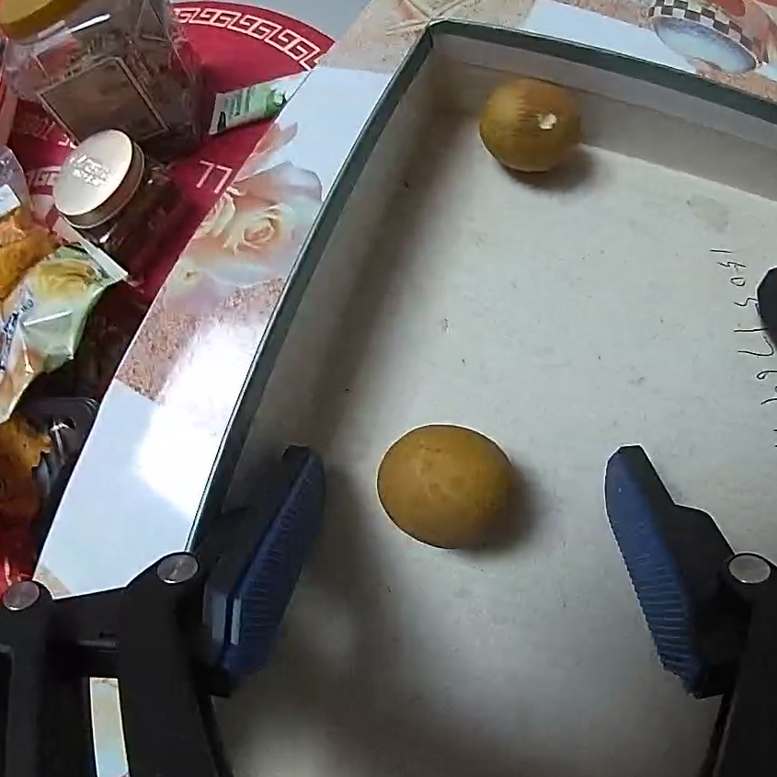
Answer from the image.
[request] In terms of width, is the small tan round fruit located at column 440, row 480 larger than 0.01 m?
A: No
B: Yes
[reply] B
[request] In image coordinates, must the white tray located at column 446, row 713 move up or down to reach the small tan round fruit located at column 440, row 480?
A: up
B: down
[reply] A
